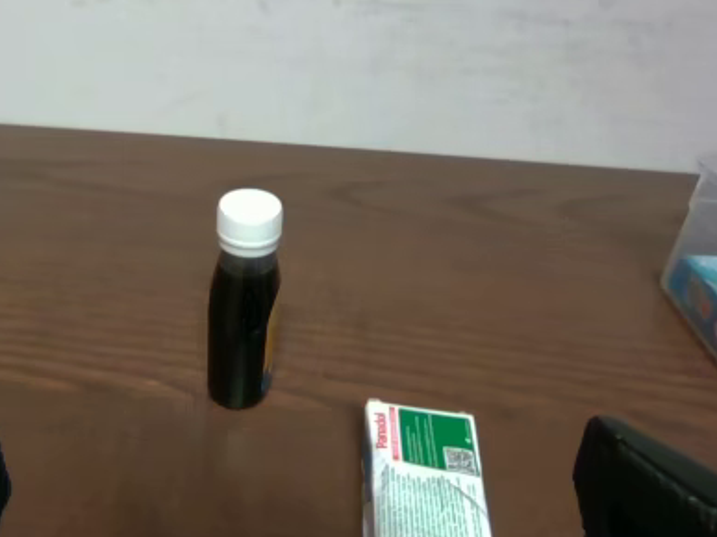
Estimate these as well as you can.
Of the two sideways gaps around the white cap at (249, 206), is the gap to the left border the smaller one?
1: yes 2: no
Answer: 1
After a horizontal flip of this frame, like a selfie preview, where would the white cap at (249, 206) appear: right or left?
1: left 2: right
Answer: 2
